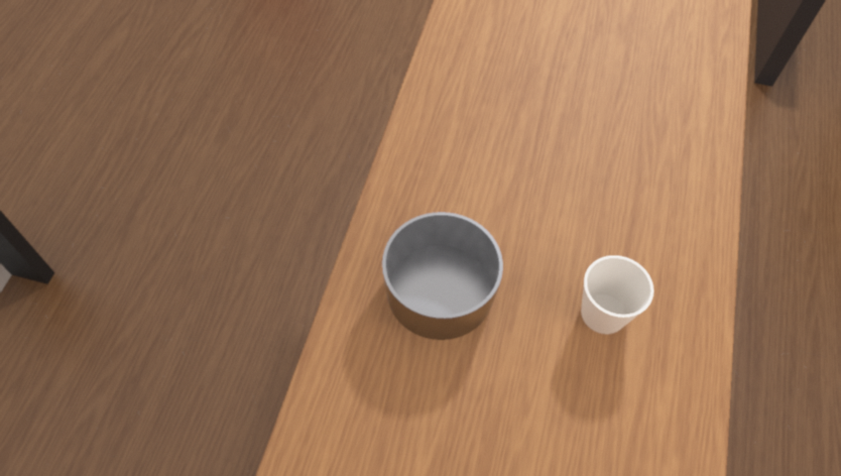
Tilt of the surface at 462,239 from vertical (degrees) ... 4
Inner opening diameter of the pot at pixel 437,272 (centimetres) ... 14
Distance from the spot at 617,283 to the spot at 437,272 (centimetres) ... 23
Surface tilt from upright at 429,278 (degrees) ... 90
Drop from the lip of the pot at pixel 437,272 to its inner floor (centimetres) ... 7
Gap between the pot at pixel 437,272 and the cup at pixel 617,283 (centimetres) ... 10
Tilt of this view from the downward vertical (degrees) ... 31
